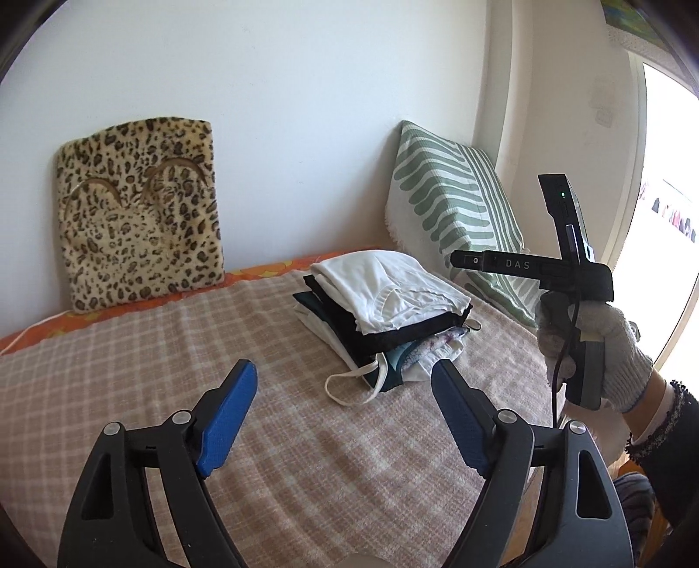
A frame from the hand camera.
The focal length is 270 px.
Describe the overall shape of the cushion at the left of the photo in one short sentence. The cushion is roughly square.
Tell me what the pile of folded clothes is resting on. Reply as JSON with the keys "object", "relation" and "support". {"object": "pile of folded clothes", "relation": "on", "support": "bed"}
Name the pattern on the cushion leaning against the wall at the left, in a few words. Leopard print spots
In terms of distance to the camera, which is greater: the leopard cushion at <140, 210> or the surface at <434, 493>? The leopard cushion at <140, 210>.
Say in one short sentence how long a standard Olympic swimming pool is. A standard Olympic swimming pool is 50 metres long.
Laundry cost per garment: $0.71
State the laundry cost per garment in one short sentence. The laundry cost is $0.71 per garment.
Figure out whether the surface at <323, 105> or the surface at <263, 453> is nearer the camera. The surface at <263, 453>.
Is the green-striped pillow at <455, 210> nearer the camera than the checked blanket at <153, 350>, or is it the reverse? The checked blanket.
